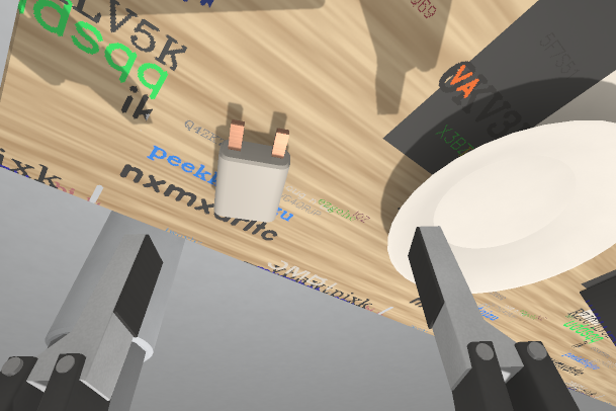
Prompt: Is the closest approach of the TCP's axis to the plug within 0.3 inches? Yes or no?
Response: no

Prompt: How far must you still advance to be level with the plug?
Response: about 1.8 inches

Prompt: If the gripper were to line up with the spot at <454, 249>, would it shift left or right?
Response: right

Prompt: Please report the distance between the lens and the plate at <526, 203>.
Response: about 8.6 inches

